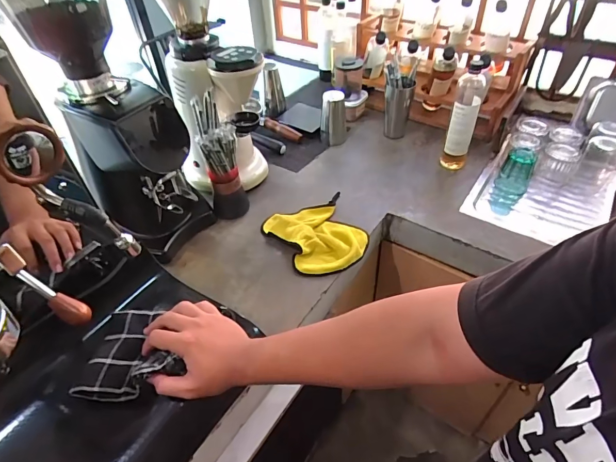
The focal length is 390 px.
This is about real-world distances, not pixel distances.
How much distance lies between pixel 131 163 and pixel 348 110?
2.402ft

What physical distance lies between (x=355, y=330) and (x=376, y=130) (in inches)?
36.80

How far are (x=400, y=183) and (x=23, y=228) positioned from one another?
820 millimetres

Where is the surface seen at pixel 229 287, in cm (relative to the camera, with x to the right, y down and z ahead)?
(-16.1, 11.6, 80.0)

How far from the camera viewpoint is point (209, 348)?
472 mm

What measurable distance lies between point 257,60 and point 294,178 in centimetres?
34.0

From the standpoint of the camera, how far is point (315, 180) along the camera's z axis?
3.434 feet

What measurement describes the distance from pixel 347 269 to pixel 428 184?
37.3 centimetres

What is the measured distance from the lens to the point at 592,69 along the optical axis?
1.099m

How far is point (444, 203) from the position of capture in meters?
0.946

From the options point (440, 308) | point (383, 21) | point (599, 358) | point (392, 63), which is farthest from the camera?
point (383, 21)

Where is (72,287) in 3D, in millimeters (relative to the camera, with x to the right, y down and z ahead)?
(-314, 76, 521)

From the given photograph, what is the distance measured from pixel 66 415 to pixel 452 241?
0.791 m

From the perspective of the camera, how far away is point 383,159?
110.0 centimetres

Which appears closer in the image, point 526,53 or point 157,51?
point 526,53

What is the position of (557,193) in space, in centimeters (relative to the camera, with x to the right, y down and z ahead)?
(66.3, -10.0, 100.7)

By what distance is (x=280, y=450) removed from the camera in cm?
124.2

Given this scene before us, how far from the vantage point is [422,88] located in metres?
1.281

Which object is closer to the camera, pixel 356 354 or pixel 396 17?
pixel 356 354

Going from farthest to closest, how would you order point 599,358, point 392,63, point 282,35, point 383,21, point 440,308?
point 282,35 > point 383,21 > point 392,63 > point 440,308 > point 599,358

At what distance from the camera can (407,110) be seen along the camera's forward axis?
45.40 inches

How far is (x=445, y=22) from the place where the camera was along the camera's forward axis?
1.230 meters

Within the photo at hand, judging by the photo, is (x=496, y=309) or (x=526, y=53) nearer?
(x=496, y=309)
